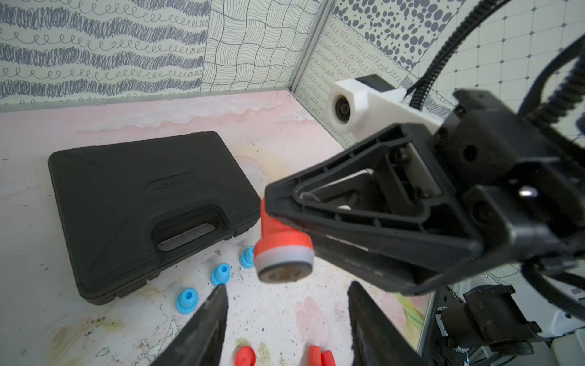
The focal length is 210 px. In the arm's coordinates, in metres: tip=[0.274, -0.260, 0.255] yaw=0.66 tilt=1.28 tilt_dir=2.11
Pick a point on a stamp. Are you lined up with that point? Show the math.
Stamp: pixel (278, 234)
Where the gripper would land if lowered vertically: (288, 294)
Gap right in the picture: about -0.014 m
Gap up in the picture: about 0.015 m
Picture right, in the arm's axes = (cos(yaw), sin(yaw)) = (cos(0.66), sin(0.66)) = (0.790, 0.613)
Picture up, in the arm's axes = (-sin(yaw), cos(yaw)) = (-0.613, 0.790)
Move = gap right * picture right + gap up * picture up = -0.014 * (0.790, 0.613) + 0.015 * (-0.613, 0.790) = (-0.020, 0.003) m
Goal = tip + move = (0.274, -0.260) + (-0.020, 0.003) = (0.254, -0.257) m
Length of the move = sqrt((-0.020)^2 + 0.003^2) = 0.02022 m
Lined up (within 0.02 m)? 0.02022 >= 0.02, so no
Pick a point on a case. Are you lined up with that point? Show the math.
Case: pixel (142, 203)
Where the gripper would land if lowered vertically: (288, 294)
Gap right in the picture: about -0.134 m
Gap up in the picture: about 0.136 m
Picture right, in the arm's axes = (cos(yaw), sin(yaw)) = (cos(0.66), sin(0.66)) = (0.790, 0.613)
Picture up, in the arm's axes = (-sin(yaw), cos(yaw)) = (-0.613, 0.790)
Move = gap right * picture right + gap up * picture up = -0.134 * (0.790, 0.613) + 0.136 * (-0.613, 0.790) = (-0.189, 0.025) m
Goal = tip + move = (0.274, -0.260) + (-0.189, 0.025) = (0.085, -0.235) m
Length of the move = sqrt((-0.189)^2 + 0.025^2) = 0.191 m
Lined up (within 0.02 m)? 0.191 >= 0.02, so no
